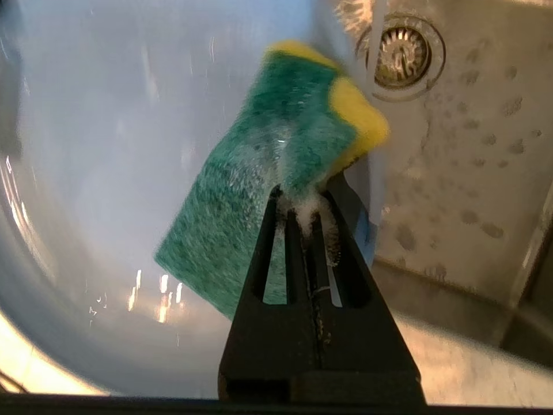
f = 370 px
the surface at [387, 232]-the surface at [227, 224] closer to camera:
The surface at [227, 224]
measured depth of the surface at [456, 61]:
45.5 centimeters
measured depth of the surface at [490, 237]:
45.0 centimeters
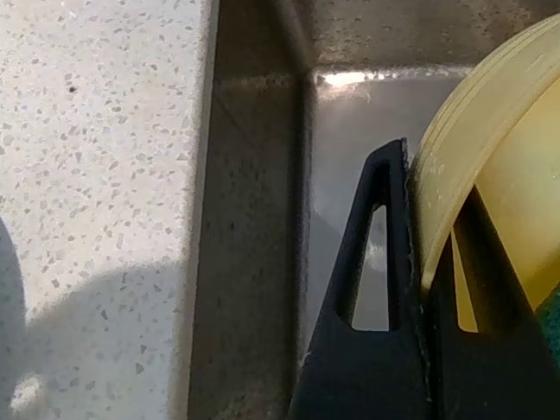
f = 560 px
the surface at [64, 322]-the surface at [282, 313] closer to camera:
The surface at [64, 322]
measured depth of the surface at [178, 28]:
29.6 centimeters
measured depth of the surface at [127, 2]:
30.6 centimeters
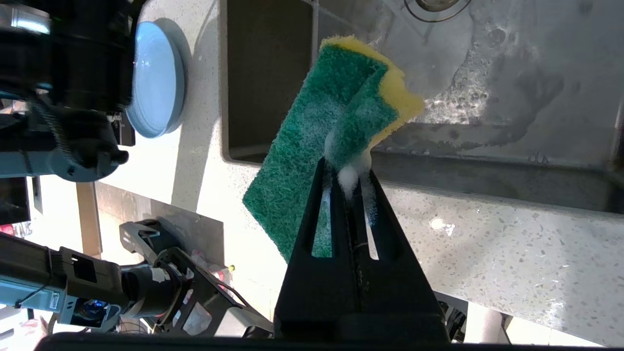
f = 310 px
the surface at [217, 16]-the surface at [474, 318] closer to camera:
The surface at [217, 16]
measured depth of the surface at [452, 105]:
46.4 centimeters
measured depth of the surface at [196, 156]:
52.4 centimeters
